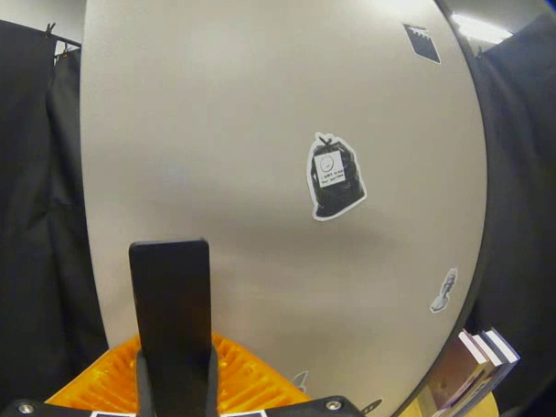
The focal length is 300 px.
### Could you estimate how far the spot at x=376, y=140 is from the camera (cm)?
20.1 cm

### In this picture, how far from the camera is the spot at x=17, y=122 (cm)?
71.5 cm

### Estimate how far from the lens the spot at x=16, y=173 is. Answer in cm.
72.7 cm

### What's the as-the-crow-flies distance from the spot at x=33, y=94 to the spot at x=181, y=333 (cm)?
121.2 cm

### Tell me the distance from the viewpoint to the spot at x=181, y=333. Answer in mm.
124 mm

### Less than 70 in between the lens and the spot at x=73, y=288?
yes

